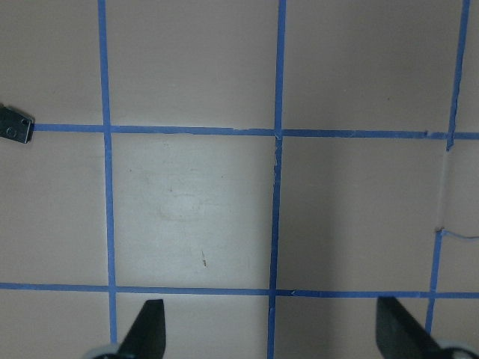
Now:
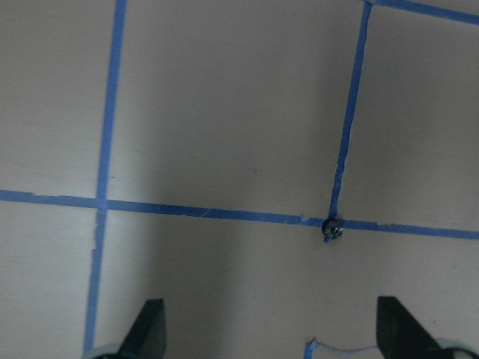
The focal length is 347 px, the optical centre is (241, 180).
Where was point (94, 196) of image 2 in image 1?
[273, 127]
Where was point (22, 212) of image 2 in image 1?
[226, 142]
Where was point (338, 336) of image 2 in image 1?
[462, 227]
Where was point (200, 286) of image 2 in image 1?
[351, 190]
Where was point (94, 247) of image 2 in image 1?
[275, 164]
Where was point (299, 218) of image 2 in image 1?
[425, 133]
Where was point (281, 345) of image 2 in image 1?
[415, 235]
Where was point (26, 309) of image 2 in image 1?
[231, 211]
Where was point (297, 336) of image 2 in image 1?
[428, 227]
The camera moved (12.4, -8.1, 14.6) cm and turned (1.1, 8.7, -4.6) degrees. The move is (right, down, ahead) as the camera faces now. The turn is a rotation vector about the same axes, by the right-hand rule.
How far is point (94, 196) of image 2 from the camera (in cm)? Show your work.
In image 1: (273, 127)
Lens distortion: small
Corrected for the turn = (273, 127) rotated by (-1.1, -8.7, 4.6) degrees = (224, 135)
Disparity in x = 224 - 94 = 130 px
Pixels from centre = 224 - 241 = -17 px
Depth = (focal length * move right - pixels from centre * move ahead) / disparity = (347 * 12.4 - (-17) * 14.6) / 130 = (4302.8 - (-248.2)) / 130 = 4551 / 130 = 35.0 cm
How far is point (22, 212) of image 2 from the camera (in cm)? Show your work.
In image 1: (226, 142)
Lens distortion: small
Corrected for the turn = (226, 142) rotated by (-1.1, -8.7, 4.6) degrees = (175, 145)
Disparity in x = 175 - 22 = 153 px
Pixels from centre = 175 - 241 = -66 px
Depth = (focal length * move right - pixels from centre * move ahead) / disparity = (347 * 12.4 - (-66) * 14.6) / 153 = (4302.8 - (-963.6)) / 153 = 5266.4 / 153 = 34.4 cm
